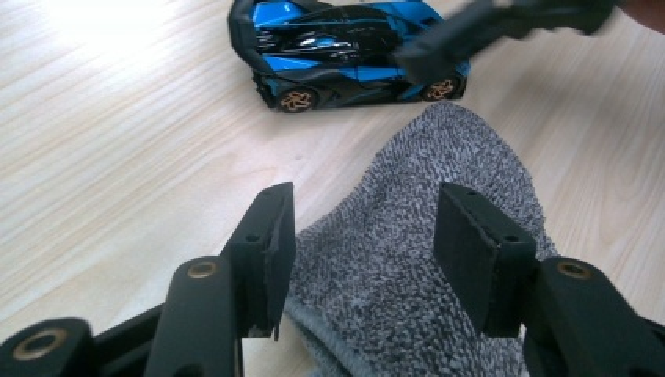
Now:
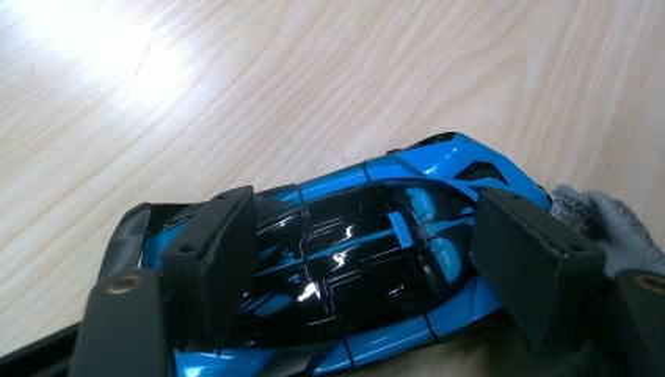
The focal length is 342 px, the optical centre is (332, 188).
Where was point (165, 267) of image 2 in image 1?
on the gripper
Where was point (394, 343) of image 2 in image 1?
[390, 77]
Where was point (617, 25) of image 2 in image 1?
out of view
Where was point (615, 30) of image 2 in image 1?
out of view
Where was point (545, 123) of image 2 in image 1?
hidden
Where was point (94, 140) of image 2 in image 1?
out of view
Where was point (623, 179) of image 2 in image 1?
[516, 60]
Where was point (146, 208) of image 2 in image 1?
out of view
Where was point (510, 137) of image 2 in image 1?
hidden
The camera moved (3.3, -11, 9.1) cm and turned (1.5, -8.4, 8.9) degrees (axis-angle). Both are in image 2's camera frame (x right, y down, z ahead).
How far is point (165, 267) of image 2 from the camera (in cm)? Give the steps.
Match in image 1: it moves with the camera, so can't triangulate
Estimated depth ~ 6.5 cm
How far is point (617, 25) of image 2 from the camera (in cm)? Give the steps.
Match in image 1: out of view, so can't triangulate
Estimated depth ~ 18.9 cm
